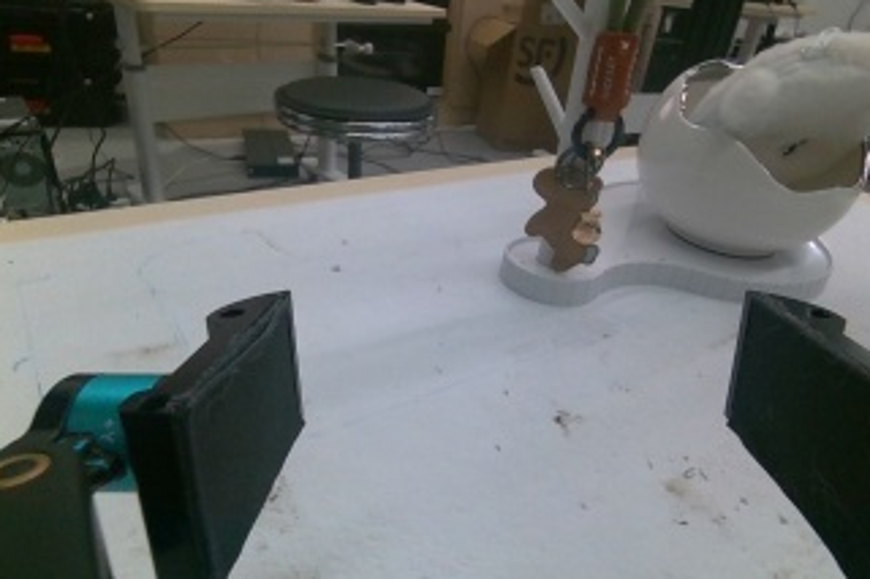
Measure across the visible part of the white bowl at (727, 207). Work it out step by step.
Real size ≈ 12.6 cm
Edges: (650, 116), (832, 225)
Size in the image = sqrt((832 - 650)^2 + (225 - 116)^2) = 212 px
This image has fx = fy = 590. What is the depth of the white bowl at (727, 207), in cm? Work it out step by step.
Distance = focal length * real size / size in the image = 590 * 12.6 / 212 = 35.1 cm
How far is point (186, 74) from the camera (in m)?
1.589
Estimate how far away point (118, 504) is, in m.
0.186
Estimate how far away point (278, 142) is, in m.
2.206
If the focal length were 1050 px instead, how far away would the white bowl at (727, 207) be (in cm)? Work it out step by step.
Distance = focal length * real size / size in the image = 1050 * 12.6 / 212 = 62.4 cm
